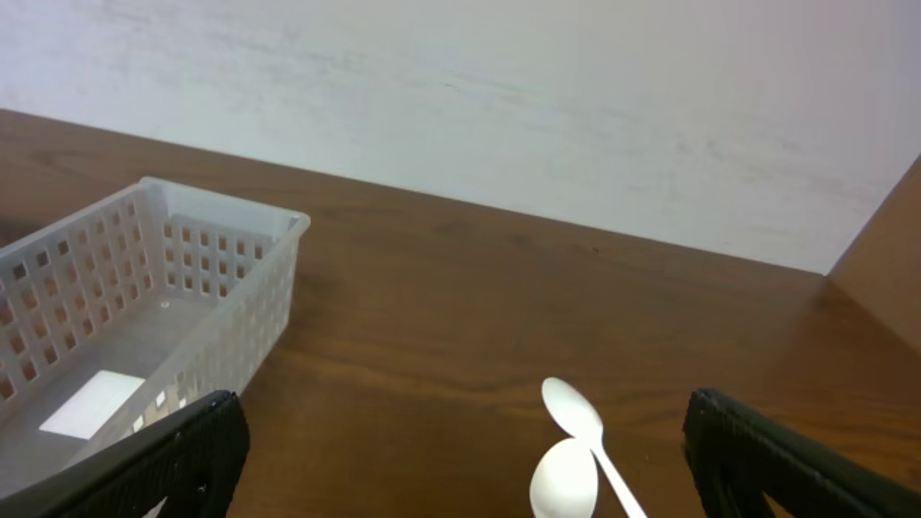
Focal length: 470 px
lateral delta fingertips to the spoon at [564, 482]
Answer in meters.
About 0.064 m right, I think.
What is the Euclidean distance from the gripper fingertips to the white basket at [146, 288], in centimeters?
34.5 cm from the fingertips.
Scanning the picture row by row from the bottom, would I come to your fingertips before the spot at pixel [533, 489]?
No.
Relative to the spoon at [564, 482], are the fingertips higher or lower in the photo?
The fingertips are higher in the photo.
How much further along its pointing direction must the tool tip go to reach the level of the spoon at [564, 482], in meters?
0.125 m or so.
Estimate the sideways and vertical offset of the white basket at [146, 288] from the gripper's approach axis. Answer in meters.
Move the gripper 0.235 m left and 0.095 m down.
